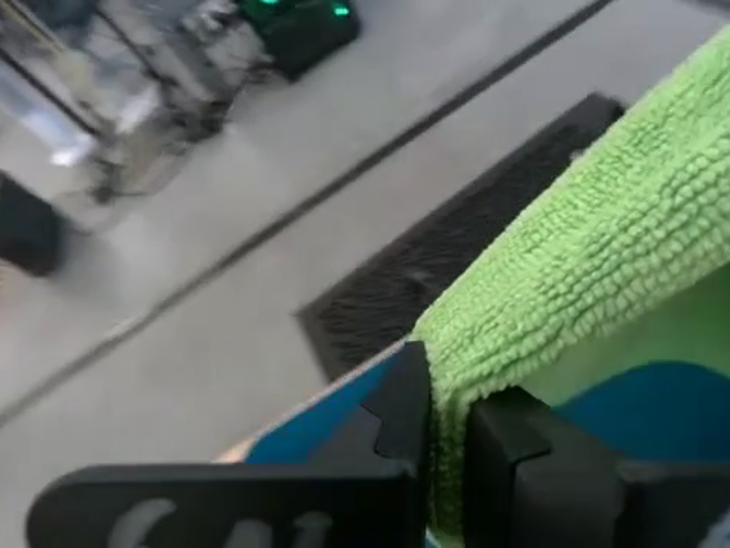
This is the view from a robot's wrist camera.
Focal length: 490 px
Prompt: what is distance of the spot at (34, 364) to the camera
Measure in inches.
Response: 79.6 in, roughly.

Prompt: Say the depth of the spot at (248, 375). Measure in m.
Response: The depth is 1.479 m.

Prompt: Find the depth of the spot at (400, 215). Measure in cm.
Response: About 153.1 cm.

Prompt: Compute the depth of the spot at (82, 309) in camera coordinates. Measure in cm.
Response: Somewhere near 206.0 cm.

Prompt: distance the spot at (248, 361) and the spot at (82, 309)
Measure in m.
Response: Straight line: 0.987 m.

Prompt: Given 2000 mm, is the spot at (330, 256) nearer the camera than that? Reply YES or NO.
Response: YES

